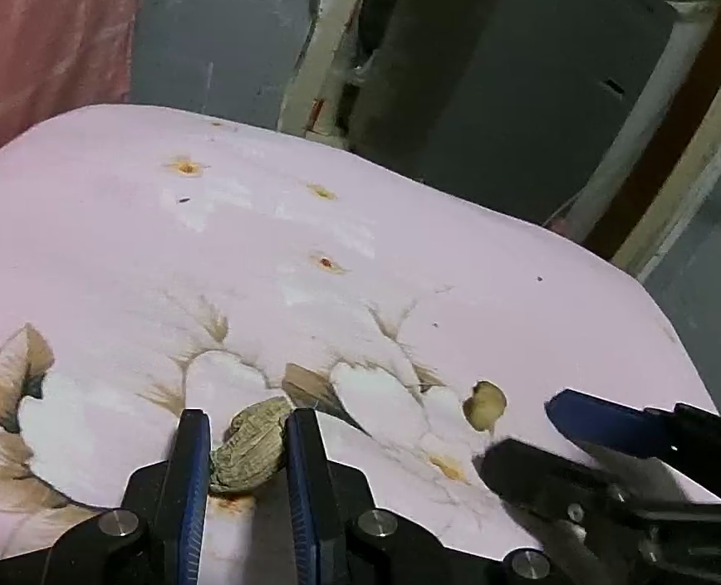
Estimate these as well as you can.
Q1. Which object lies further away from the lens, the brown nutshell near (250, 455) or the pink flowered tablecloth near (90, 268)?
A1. the pink flowered tablecloth

